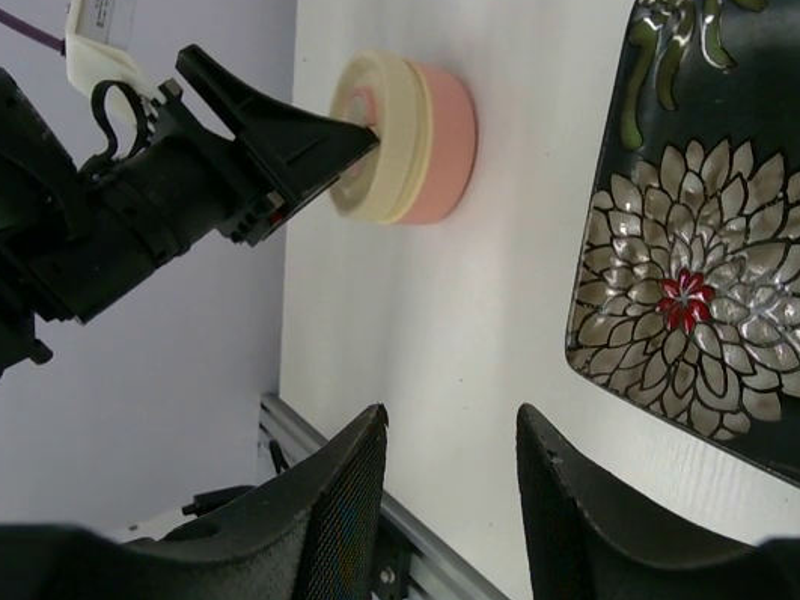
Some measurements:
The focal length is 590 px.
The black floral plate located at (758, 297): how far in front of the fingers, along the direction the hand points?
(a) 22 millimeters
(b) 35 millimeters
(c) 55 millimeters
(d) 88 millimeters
(d) 88 millimeters
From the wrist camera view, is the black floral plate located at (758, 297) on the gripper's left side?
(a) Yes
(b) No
(b) No
